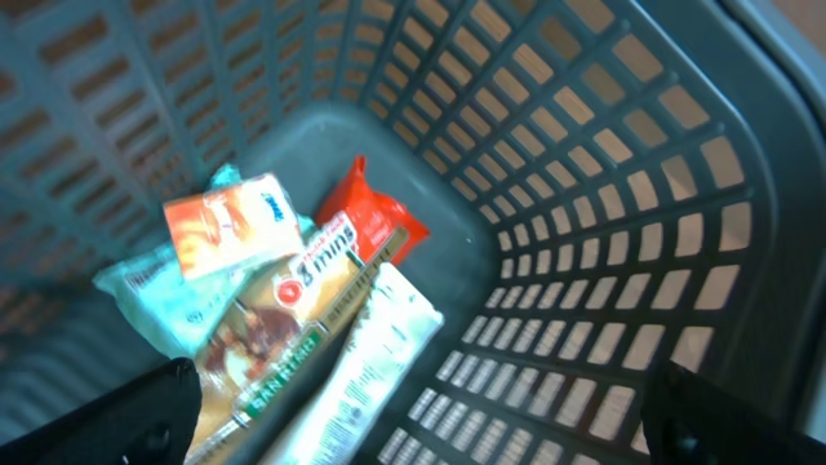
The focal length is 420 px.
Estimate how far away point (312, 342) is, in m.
0.294
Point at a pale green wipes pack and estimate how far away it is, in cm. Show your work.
Location: (173, 308)
Opposite edges: (131, 260), (220, 319)
Span in pixels = √((220 − 131)² + (319 − 260)²) = 107 px
Real span ≈ 7.3 cm
Depth = focal length × real span ÷ span in pixels = 420 × 7.3 ÷ 107 = 28.7 cm
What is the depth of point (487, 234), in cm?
38.4
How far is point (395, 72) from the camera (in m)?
0.310
